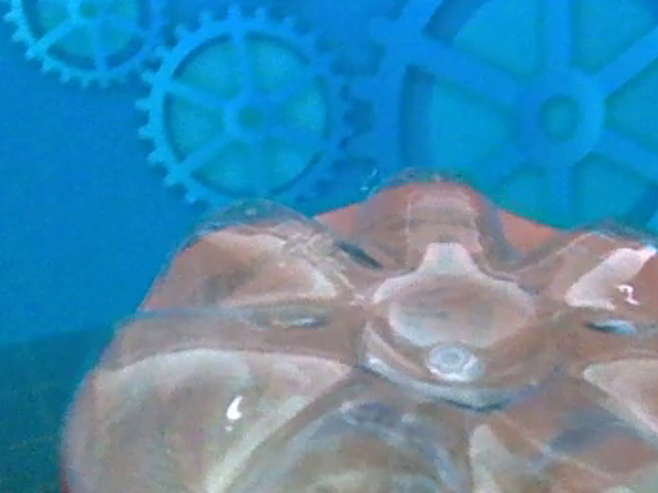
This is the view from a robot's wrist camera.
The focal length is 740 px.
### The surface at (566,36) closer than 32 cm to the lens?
Nope

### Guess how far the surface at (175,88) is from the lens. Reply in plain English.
43.6 cm, roughly.

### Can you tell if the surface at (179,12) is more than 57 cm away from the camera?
Nope

